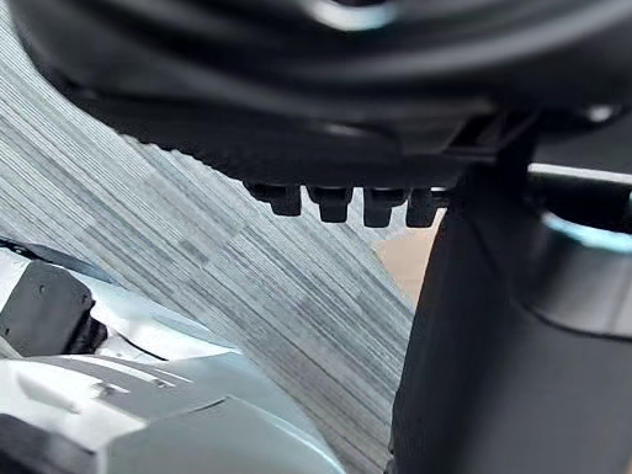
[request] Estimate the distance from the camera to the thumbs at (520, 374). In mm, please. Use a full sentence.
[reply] Seen from the camera, the thumbs at (520, 374) lie at a depth of 40 mm.
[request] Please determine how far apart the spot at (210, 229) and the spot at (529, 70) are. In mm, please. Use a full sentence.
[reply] Measured in 3D, the distance from the spot at (210, 229) to the spot at (529, 70) is 601 mm.
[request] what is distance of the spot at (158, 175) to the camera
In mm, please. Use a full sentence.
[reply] The range from the camera to the spot at (158, 175) is 600 mm.
